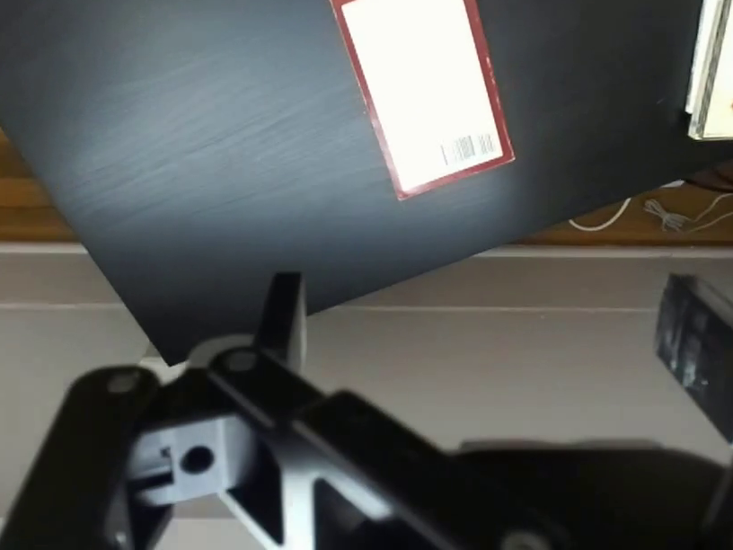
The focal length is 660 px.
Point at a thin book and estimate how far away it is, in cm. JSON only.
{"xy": [422, 75], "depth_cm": 54.9}
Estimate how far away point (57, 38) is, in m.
0.536
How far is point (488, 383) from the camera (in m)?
0.834
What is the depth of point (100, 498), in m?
0.083
